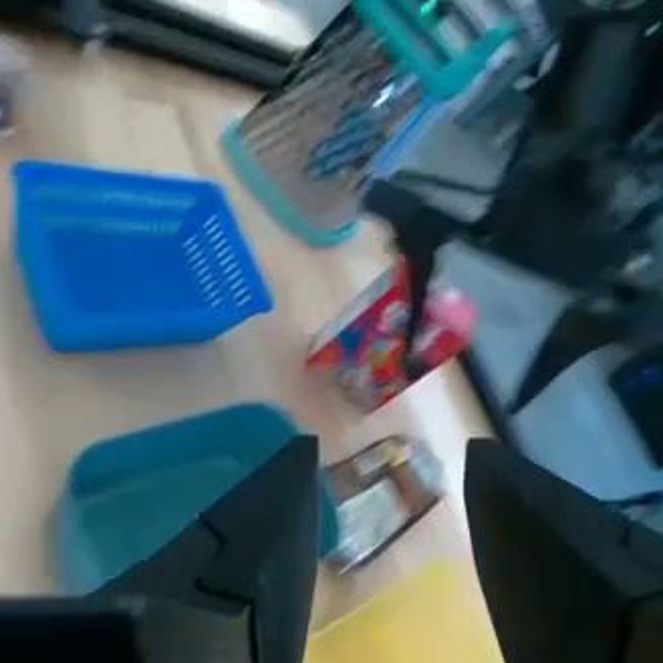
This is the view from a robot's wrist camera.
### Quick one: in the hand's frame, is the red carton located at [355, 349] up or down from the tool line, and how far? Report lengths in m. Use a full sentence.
The gripper's vertical error to the red carton located at [355, 349], expressed in its own frame, is 0.119 m down.

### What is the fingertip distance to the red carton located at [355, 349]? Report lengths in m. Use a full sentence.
Right now, the red carton located at [355, 349] is 0.399 m from the gripper tips.

